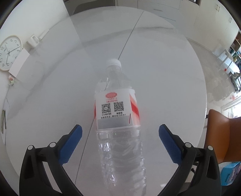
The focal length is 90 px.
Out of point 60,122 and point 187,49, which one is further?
point 187,49

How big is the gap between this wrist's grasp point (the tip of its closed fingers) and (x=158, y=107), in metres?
0.067

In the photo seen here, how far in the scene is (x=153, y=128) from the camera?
13.3cm

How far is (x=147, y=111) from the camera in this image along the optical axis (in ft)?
0.471

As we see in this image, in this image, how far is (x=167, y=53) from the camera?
0.185 metres

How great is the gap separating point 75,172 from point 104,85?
163mm

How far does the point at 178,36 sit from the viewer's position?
8.44 inches

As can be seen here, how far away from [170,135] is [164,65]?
152 mm

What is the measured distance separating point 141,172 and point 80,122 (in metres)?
0.130

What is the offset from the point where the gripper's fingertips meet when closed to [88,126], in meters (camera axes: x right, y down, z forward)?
(-0.056, 0.010, 0.015)

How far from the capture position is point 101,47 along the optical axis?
21.3 centimetres

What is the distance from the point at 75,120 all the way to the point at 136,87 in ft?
0.411

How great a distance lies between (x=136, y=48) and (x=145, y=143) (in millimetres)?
205

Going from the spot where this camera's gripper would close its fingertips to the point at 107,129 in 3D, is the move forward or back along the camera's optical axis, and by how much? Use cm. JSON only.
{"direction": "back", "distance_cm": 5.0}

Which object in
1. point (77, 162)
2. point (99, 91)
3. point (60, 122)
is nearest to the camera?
point (99, 91)

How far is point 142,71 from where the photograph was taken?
171 millimetres

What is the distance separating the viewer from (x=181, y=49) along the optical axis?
0.624ft

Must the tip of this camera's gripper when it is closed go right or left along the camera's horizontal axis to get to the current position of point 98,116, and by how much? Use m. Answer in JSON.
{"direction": "left", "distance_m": 0.022}

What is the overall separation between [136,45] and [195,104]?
191 millimetres

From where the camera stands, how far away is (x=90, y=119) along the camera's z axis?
0.148m

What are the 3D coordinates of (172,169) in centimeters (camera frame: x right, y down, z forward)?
(8.6, 11.6, 10.3)

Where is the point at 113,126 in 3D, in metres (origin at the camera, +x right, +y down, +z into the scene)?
(-0.007, 0.024, 0.079)

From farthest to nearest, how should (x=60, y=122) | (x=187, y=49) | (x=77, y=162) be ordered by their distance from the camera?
(x=187, y=49), (x=60, y=122), (x=77, y=162)

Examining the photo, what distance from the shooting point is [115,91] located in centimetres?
9.1

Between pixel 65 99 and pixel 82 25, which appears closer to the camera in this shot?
pixel 65 99

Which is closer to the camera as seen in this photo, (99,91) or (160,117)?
(99,91)

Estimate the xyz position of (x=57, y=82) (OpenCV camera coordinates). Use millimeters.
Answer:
(-158, -42, 189)
